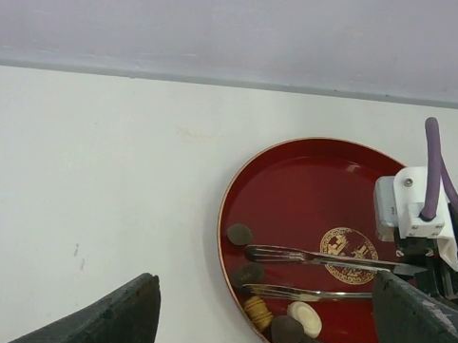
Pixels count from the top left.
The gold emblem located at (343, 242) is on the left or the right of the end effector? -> right
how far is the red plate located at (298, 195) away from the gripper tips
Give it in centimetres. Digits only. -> 33.4
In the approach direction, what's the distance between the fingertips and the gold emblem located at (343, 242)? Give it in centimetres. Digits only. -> 20.0
